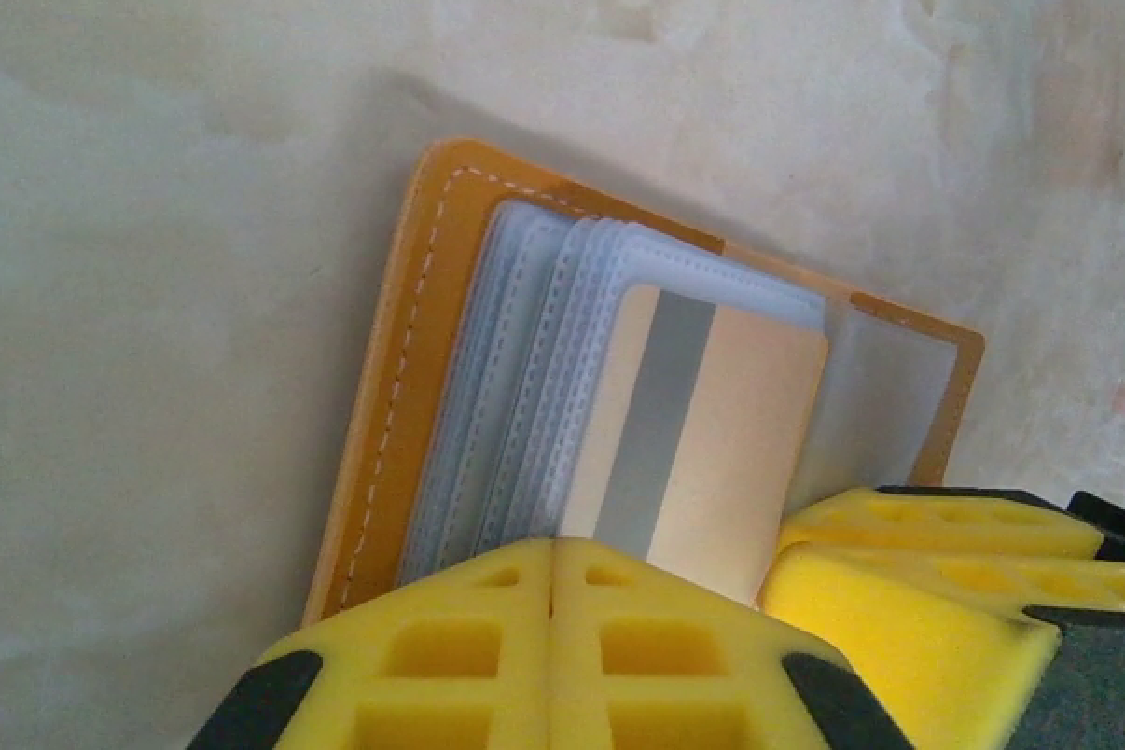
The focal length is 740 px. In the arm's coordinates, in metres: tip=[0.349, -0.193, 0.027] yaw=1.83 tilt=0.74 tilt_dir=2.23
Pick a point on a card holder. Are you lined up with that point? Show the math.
Card holder: pixel (392, 361)
Going straight down, the gripper lands at: (485, 534)
Error right in the picture ≈ -0.017 m
Error up in the picture ≈ 0.029 m
Picture right, in the arm's axes = (cos(yaw), sin(yaw)) = (cos(1.83), sin(1.83)) = (-0.256, 0.967)
Picture up, in the arm's axes = (-sin(yaw), cos(yaw)) = (-0.967, -0.256)
Move = error right * picture right + error up * picture up = -0.017 * (-0.256, 0.967) + 0.029 * (-0.967, -0.256) = (-0.024, -0.024) m
Goal = tip + move = (0.349, -0.193) + (-0.024, -0.024) = (0.325, -0.217) m
Length of the move = sqrt((-0.024)^2 + (-0.024)^2) = 0.034 m
Lined up (within 0.02 m)? 0.034 >= 0.02, so no
